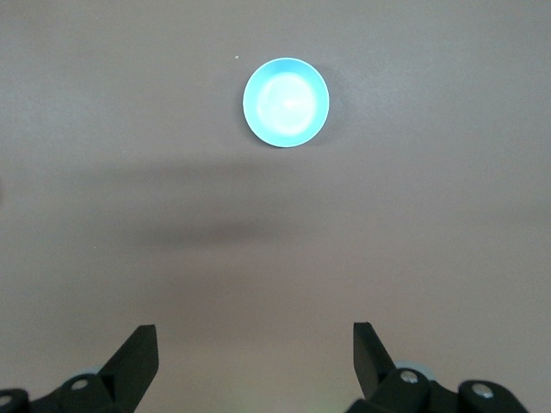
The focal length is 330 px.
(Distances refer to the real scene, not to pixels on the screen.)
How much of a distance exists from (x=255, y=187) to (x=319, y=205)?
107 millimetres

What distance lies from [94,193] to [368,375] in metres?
0.544

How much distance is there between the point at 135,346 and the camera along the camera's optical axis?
12.8 cm

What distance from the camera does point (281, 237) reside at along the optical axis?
54.8 cm

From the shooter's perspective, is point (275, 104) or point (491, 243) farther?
point (491, 243)

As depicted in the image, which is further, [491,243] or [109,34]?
[491,243]

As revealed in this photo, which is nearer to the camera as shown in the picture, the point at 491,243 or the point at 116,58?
the point at 116,58

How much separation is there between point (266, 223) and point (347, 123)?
0.658 feet

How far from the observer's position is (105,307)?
0.585 meters

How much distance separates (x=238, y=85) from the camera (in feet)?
1.623

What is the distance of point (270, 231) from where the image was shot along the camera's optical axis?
54.6 cm

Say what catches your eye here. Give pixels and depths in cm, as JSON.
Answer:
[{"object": "blue bowl", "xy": [286, 101], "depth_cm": 49.3}]

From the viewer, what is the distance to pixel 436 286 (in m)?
0.556

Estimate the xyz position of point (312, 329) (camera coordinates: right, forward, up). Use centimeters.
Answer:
(6.2, 58.2, -21.4)

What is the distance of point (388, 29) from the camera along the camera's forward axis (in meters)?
0.471

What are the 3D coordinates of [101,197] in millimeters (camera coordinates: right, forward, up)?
(-290, 544, 17)

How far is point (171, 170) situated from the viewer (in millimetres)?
530

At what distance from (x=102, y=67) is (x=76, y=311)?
0.419 meters
